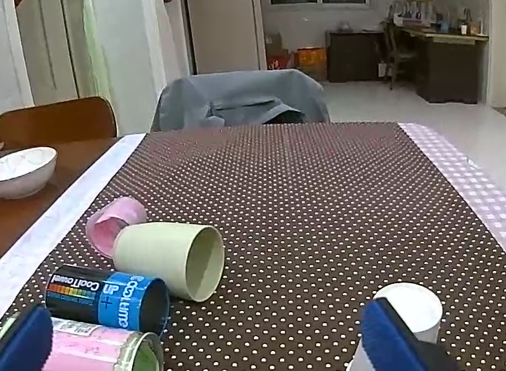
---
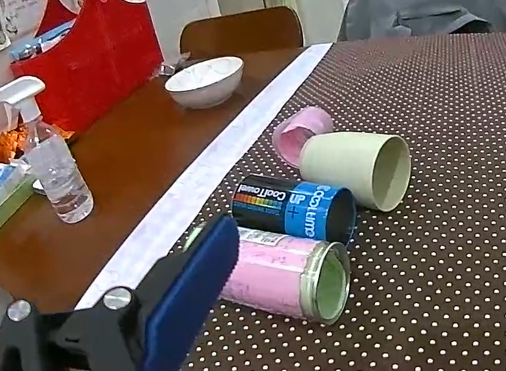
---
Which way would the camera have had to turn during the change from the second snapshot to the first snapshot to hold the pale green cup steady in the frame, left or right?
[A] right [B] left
B
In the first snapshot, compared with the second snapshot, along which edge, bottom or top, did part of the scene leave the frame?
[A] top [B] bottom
B
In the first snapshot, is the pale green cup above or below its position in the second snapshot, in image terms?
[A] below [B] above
A
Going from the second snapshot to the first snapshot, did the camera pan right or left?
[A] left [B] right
B
